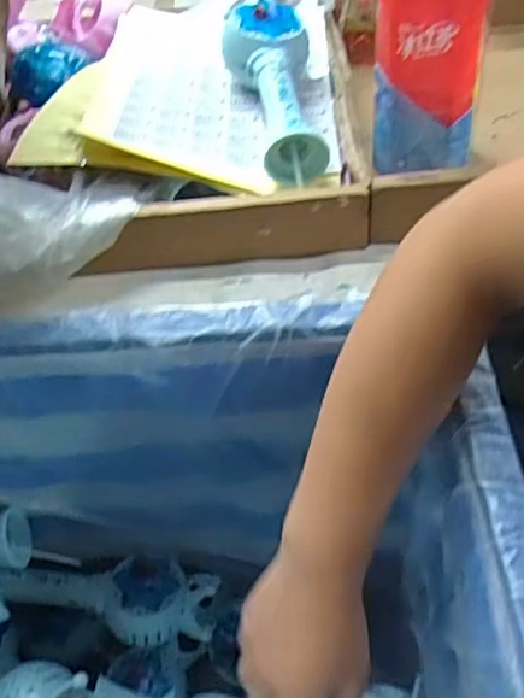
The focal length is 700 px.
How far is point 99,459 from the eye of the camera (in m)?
0.554

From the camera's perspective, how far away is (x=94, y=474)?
571mm

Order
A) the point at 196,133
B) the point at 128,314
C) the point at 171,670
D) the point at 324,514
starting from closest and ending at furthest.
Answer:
the point at 324,514, the point at 128,314, the point at 196,133, the point at 171,670

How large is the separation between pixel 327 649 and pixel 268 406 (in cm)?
16.1

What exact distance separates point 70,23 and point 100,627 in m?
0.612

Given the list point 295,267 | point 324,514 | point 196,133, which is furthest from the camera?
point 196,133

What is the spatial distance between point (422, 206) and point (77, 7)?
465 millimetres

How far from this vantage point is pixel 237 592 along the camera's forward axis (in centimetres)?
68.8

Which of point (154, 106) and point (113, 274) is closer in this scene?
point (113, 274)

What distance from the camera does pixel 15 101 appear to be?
63.8 centimetres

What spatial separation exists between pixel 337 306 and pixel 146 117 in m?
0.264

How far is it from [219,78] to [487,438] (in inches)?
17.19

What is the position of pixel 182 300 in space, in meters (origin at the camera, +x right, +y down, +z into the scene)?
(-0.057, -0.035, 0.501)

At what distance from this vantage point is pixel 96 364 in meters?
0.465

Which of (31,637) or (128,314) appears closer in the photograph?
(128,314)

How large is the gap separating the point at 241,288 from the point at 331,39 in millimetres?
328

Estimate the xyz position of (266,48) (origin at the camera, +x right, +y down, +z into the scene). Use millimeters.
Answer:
(4, -258, 582)

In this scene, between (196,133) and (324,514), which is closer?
(324,514)

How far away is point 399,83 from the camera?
0.493 metres

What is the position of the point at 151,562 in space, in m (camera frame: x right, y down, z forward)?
(-0.104, 0.199, 0.666)

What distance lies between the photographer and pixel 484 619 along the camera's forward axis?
350 millimetres

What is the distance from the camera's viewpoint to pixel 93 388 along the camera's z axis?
0.483 meters

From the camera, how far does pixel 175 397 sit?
1.596ft
